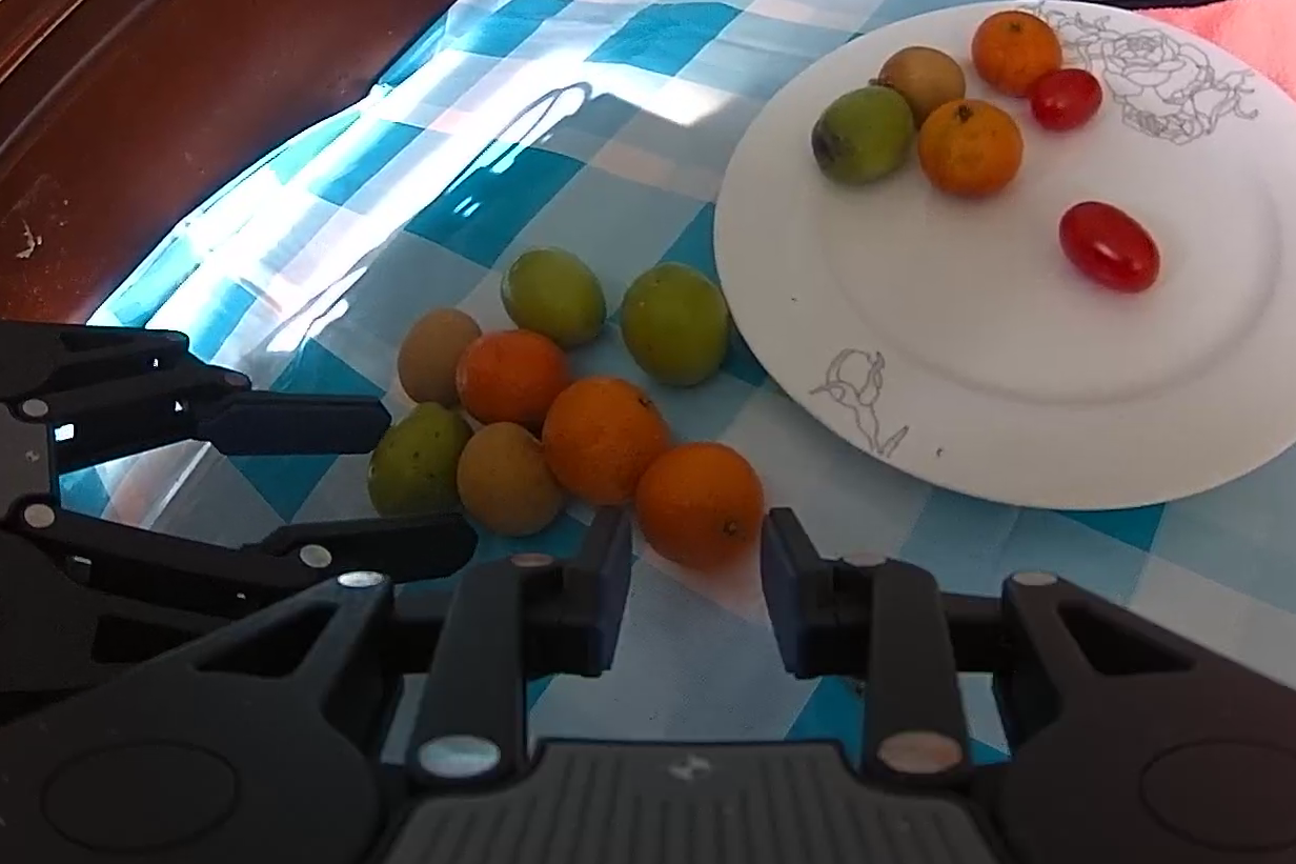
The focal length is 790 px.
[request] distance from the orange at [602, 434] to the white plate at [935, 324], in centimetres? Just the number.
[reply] 9
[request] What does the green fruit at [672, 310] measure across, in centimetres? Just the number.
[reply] 3
